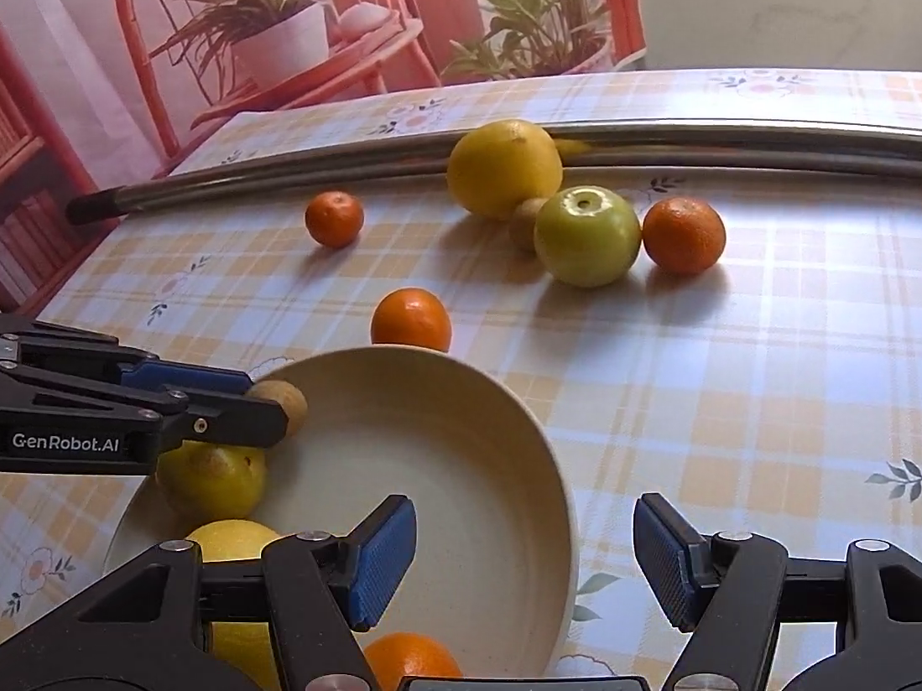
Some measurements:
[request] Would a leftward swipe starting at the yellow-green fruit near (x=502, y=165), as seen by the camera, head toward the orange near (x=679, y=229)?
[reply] no
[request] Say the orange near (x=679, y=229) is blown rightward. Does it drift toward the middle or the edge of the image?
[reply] the edge
